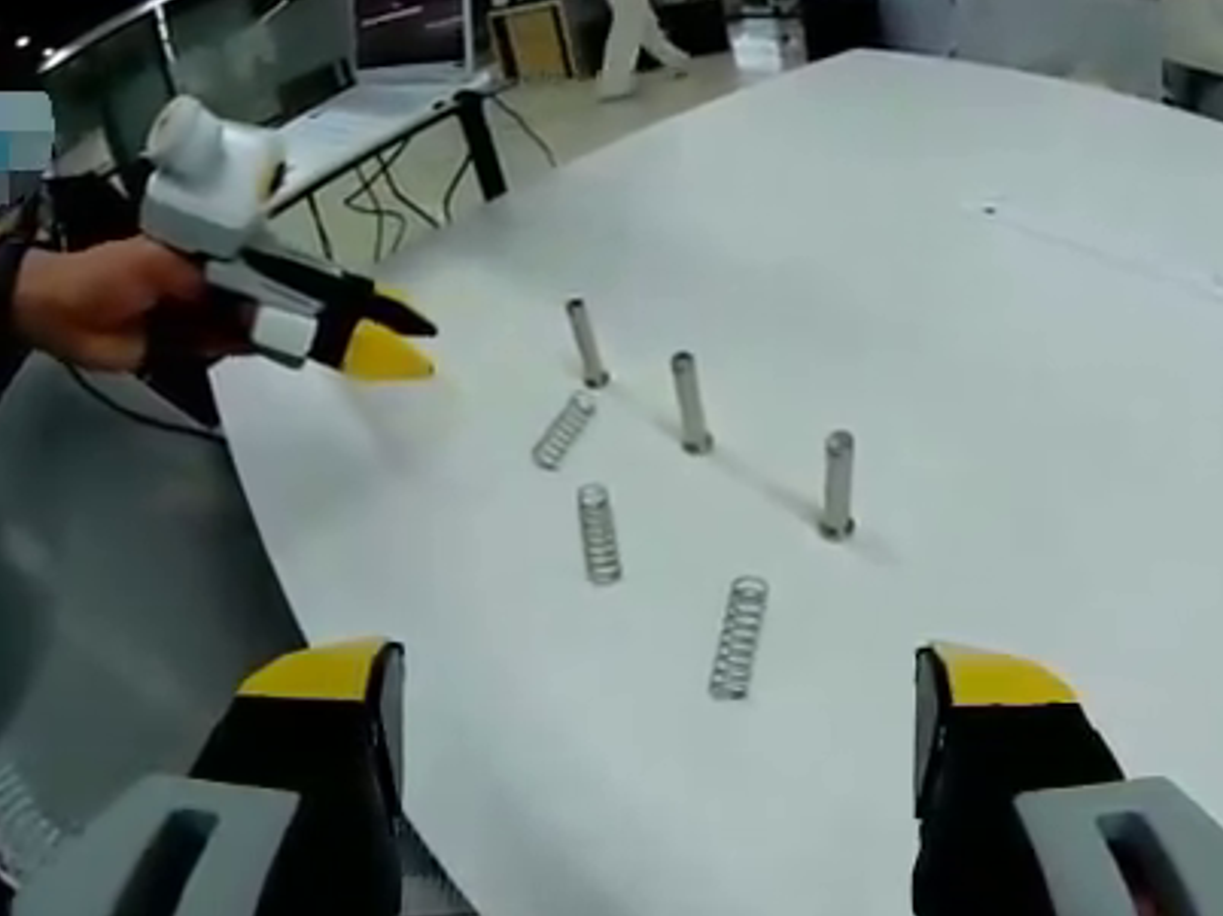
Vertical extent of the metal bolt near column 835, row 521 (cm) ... 6
